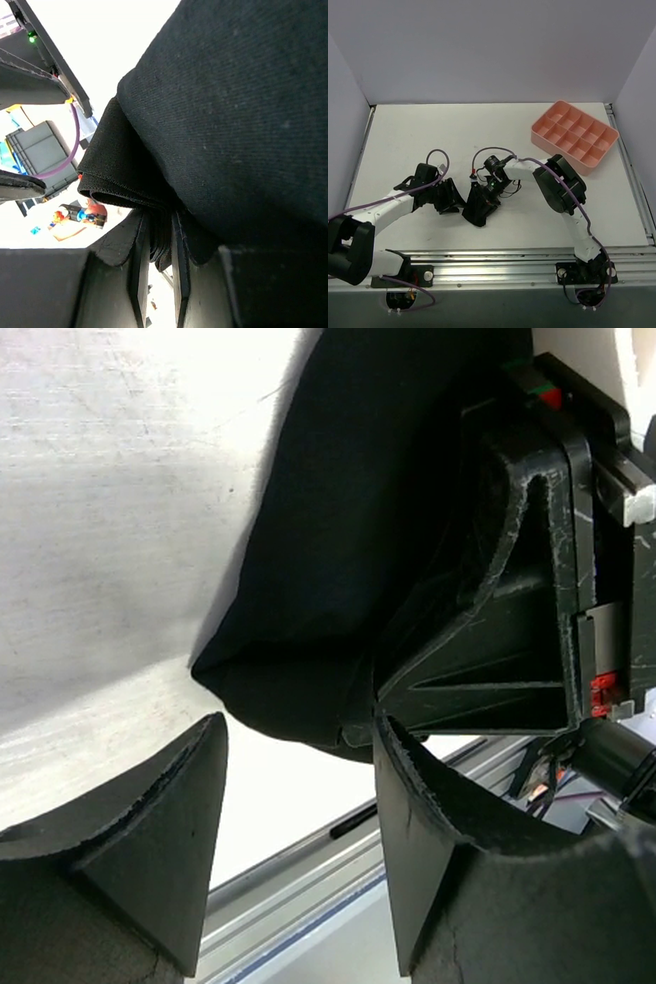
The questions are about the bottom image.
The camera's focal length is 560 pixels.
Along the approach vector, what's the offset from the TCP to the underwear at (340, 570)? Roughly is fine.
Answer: 2 in
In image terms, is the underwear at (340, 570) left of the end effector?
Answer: No
